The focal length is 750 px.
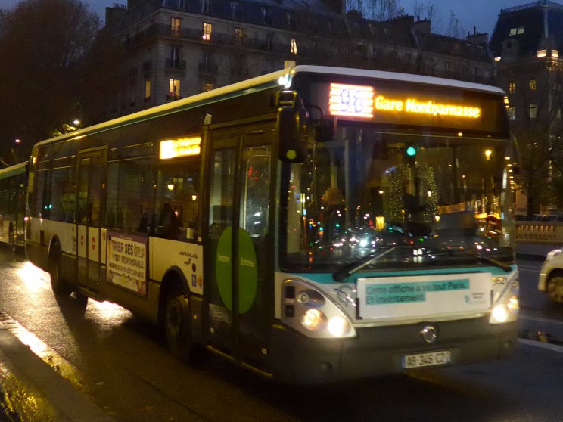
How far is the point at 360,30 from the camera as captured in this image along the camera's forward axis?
3182 cm

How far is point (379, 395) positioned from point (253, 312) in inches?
58.2

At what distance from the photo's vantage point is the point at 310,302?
5872 mm

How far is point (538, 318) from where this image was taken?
1122cm

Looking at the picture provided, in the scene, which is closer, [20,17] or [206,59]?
[20,17]

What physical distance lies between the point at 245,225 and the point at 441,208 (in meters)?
1.71

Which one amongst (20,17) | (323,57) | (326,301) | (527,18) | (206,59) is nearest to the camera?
(326,301)

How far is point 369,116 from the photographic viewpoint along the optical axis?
6187 millimetres

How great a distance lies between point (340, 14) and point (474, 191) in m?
27.6

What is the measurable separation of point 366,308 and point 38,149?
36.5ft

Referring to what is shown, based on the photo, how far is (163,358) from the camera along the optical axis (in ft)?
28.5

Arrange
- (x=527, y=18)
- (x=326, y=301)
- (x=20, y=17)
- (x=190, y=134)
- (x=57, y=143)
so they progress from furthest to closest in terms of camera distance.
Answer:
(x=527, y=18), (x=20, y=17), (x=57, y=143), (x=190, y=134), (x=326, y=301)

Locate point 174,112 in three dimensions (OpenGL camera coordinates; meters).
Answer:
(-1.22, 1.13, -8.58)

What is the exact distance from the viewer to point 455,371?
7818 millimetres

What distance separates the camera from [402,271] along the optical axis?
6094 millimetres

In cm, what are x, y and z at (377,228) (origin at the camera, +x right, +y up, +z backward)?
(77, -14, -604)

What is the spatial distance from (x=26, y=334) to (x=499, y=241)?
6.43m

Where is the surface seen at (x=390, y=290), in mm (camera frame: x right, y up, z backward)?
(872, -638, -6060)

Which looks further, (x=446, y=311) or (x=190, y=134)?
(x=190, y=134)

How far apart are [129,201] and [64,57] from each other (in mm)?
40793

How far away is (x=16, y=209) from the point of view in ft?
82.9

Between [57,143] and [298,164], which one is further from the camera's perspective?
[57,143]

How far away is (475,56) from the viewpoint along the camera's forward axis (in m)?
48.8
